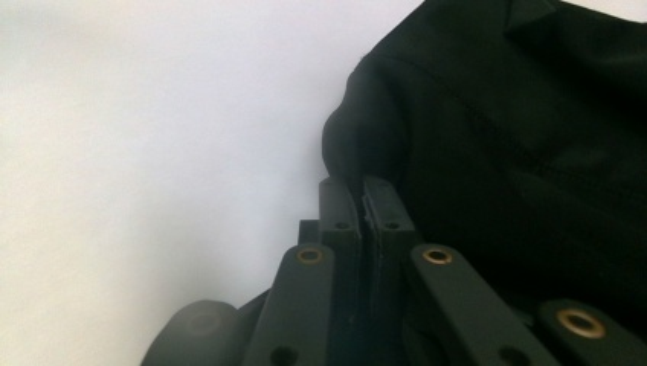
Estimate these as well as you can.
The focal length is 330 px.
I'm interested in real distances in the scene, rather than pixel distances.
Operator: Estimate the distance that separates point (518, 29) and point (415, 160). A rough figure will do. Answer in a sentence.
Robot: A straight line from point (518, 29) to point (415, 160) would be 10 centimeters long.
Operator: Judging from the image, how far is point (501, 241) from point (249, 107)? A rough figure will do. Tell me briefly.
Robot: Between point (501, 241) and point (249, 107), the distance is 11 centimeters.
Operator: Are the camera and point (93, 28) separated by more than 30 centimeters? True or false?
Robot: false
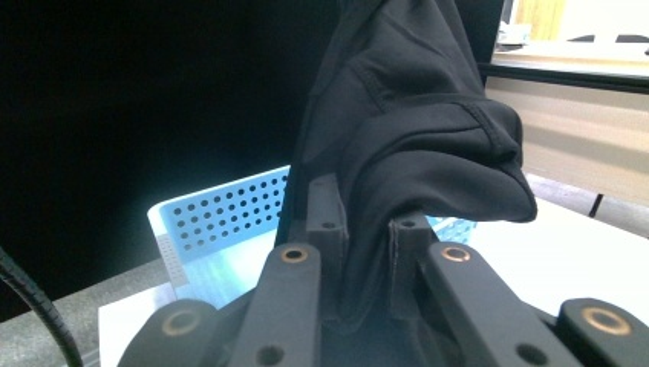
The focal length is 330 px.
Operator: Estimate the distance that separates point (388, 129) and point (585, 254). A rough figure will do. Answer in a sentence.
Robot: A straight line from point (388, 129) to point (585, 254) would be 39 centimeters long.
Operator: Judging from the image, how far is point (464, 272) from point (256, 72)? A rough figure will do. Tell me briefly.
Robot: Between point (464, 272) and point (256, 72), the distance is 106 centimeters.
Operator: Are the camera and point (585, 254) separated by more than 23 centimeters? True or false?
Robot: true
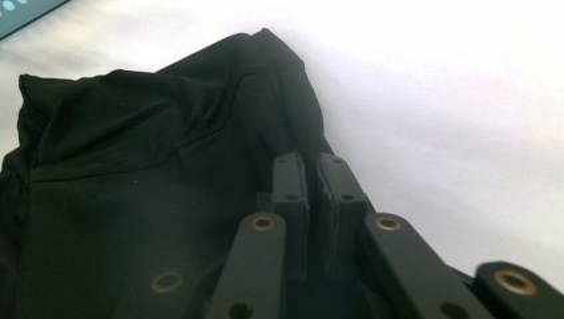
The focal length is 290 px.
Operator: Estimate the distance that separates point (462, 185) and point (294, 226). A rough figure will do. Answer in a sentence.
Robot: A straight line from point (462, 185) to point (294, 226) would be 12 centimeters long.
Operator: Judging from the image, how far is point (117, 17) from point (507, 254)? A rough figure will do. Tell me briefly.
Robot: Between point (117, 17) and point (507, 254), the distance is 38 centimeters.
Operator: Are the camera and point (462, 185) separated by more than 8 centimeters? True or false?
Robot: true
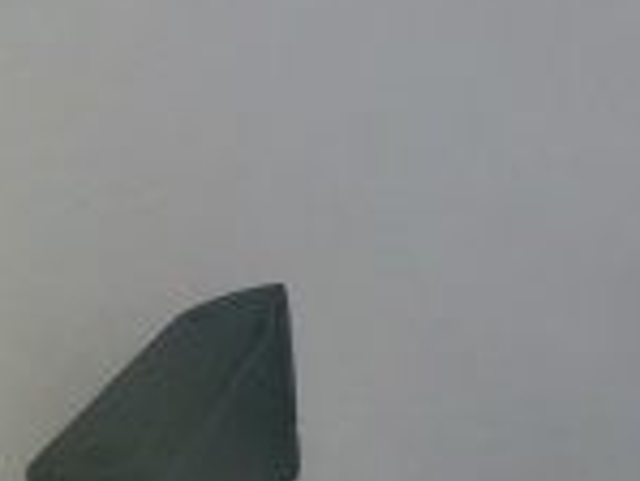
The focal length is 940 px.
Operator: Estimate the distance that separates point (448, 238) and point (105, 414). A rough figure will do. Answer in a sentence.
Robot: A straight line from point (448, 238) to point (105, 414) would be 15 centimeters long.
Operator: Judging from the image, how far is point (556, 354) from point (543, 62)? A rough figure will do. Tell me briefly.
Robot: Between point (556, 354) and point (543, 62), the distance is 10 centimeters.
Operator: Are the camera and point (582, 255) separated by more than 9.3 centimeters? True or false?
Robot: true
